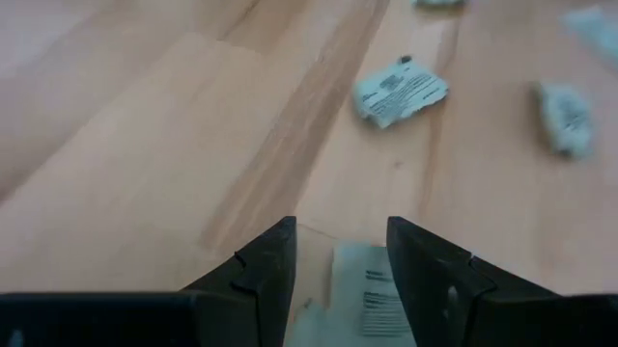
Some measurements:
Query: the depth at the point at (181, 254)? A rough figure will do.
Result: 4 inches.
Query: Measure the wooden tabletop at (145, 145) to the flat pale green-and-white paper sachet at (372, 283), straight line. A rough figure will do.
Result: 4 inches.
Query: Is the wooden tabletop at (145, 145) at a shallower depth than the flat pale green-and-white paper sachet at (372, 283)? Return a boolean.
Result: False
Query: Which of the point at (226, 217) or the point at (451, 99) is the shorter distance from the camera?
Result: The point at (226, 217).
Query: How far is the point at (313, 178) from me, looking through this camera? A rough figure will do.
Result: 5 inches.
